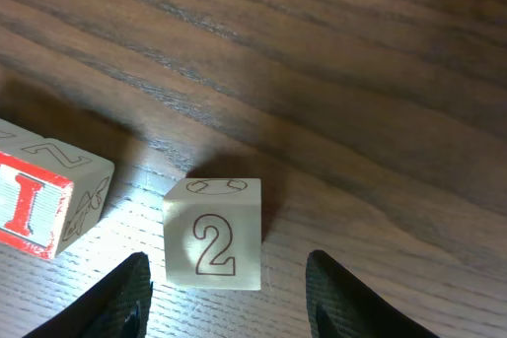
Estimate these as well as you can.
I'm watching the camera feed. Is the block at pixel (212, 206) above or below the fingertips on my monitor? Above
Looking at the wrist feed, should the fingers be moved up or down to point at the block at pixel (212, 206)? Up
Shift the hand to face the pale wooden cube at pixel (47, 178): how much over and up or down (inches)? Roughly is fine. Left by 2 inches, up by 1 inch
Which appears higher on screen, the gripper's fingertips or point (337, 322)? The gripper's fingertips
